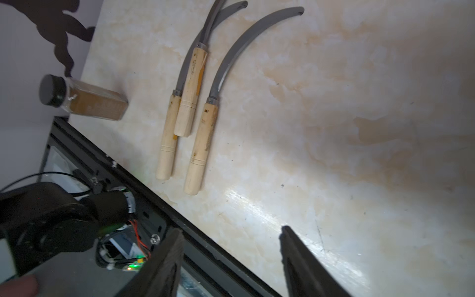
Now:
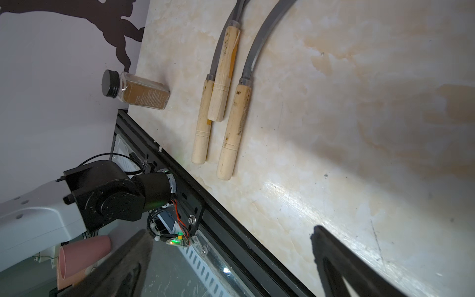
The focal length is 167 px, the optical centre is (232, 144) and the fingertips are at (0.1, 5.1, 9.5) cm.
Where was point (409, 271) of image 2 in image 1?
[341, 255]
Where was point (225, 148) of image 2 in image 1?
[194, 163]
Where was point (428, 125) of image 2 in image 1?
[349, 146]
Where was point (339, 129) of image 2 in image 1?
[291, 147]
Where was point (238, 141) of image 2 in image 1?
[205, 157]
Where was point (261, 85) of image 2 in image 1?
[227, 104]
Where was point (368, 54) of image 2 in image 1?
[310, 89]
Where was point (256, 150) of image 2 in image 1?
[223, 165]
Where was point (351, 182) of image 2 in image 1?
[301, 190]
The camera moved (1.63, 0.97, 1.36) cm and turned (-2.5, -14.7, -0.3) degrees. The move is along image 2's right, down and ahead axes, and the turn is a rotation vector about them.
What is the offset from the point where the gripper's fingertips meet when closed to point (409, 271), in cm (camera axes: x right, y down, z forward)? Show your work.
Match in image 1: (341, 255)
Lens distortion: small
With the camera's turn undone = (341, 255) rotated by (2.5, 14.7, 0.3) degrees = (410, 270)
Shift in x = 410 - 409 = 1 px, too small to triangulate
Estimated depth ≈ 14.3 cm
Right of the camera ≈ 15.3 cm
Down from the camera ≈ 10.2 cm
Offset = (right, down, depth) - fingertips = (15.3, 10.2, 14.3) - (0.1, 5.1, 9.5) = (15.2, 5.1, 4.8) cm
Between the fingers? no
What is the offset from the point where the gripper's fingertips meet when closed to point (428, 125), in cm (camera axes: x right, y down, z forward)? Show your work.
Match in image 1: (349, 146)
Lens distortion: small, but non-square pixels can throw off triangulation
Estimated depth ≈ 13.9 cm
Right of the camera ≈ 16.5 cm
Down from the camera ≈ -1.4 cm
Offset = (right, down, depth) - fingertips = (16.5, -1.4, 13.9) - (0.1, 5.1, 9.5) = (16.4, -6.5, 4.4) cm
Between the fingers? no
